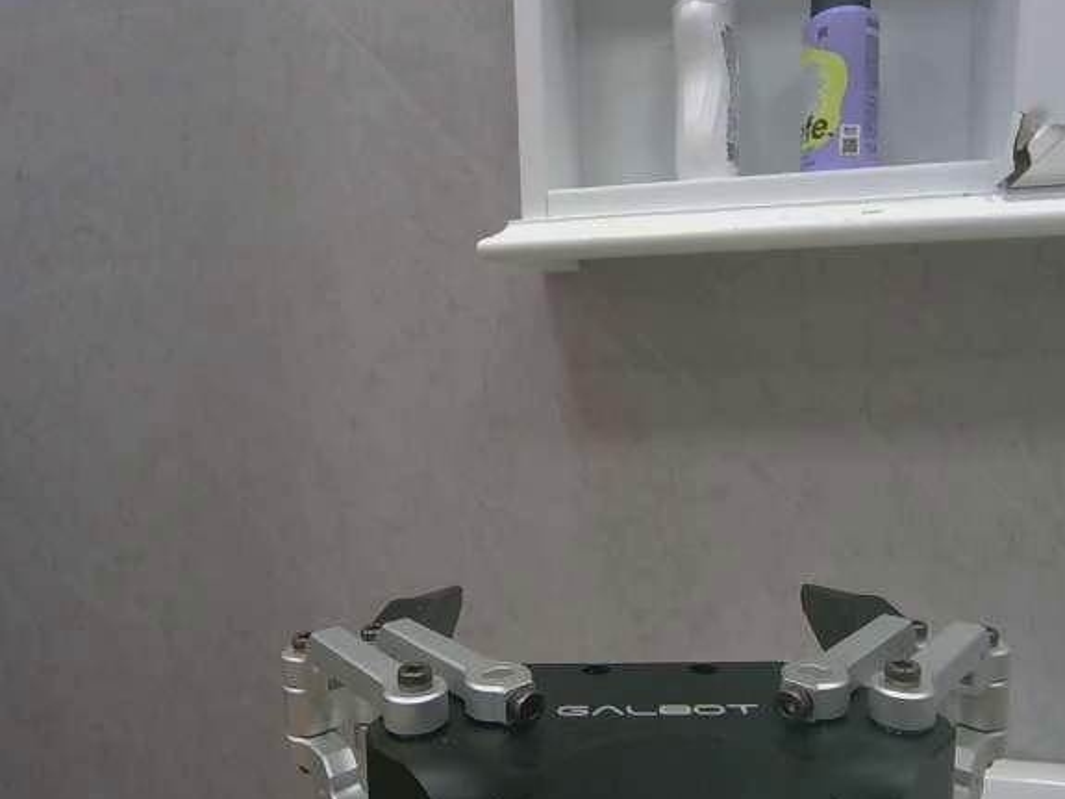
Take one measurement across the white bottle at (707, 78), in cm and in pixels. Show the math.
Actual span ≈ 3.7 cm
Edges: (677, 79), (736, 78)
Span in the image = sqrt((736 - 677)^2 + (79 - 78)^2) = 59 px
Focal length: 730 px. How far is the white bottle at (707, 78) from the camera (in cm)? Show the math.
Distance = focal length * actual span / span in the image = 730 * 3.7 / 59 = 45.8 cm
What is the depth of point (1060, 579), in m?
0.495
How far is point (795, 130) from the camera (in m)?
0.498
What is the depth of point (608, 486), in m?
0.563
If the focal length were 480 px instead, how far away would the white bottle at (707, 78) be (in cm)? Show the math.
Distance = focal length * actual span / span in the image = 480 * 3.7 / 59 = 30.1 cm
